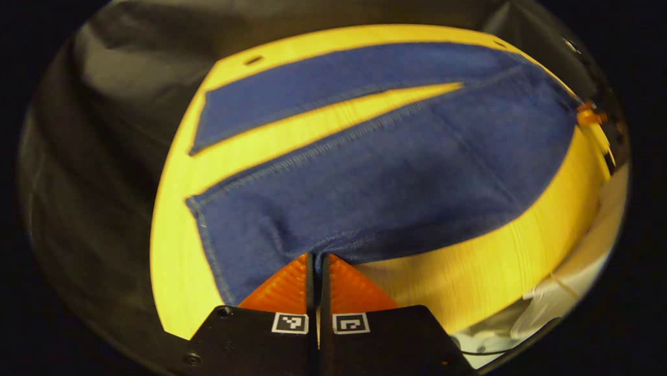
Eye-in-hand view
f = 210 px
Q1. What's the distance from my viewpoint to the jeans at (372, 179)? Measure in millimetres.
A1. approximately 192 millimeters

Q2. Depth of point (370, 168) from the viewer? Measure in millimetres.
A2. approximately 198 millimeters

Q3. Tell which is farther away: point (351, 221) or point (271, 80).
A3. point (271, 80)

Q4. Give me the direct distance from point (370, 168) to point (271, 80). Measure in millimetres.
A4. approximately 276 millimeters

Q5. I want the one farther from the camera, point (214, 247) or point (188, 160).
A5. point (188, 160)

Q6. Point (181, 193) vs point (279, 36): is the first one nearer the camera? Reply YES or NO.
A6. YES

